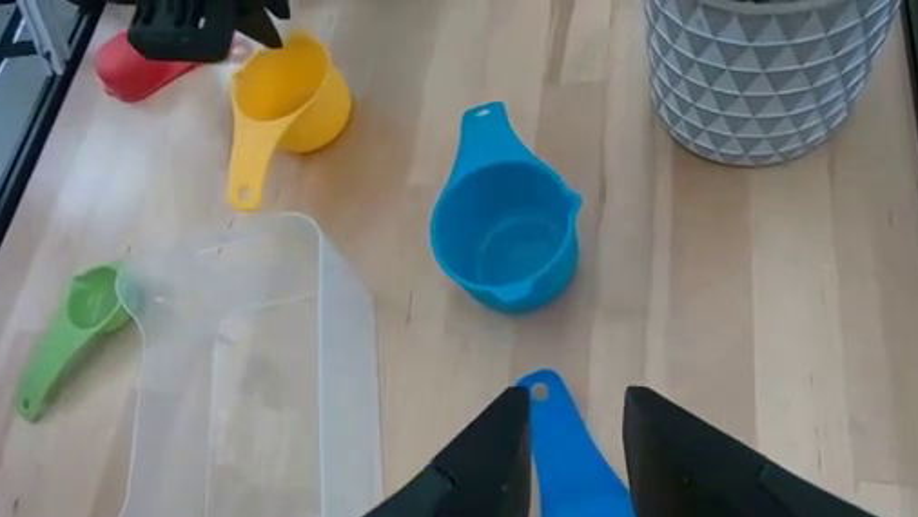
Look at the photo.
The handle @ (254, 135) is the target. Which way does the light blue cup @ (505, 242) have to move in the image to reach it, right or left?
left
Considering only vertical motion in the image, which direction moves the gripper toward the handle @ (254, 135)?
up
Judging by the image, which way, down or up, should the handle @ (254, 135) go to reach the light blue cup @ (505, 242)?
down
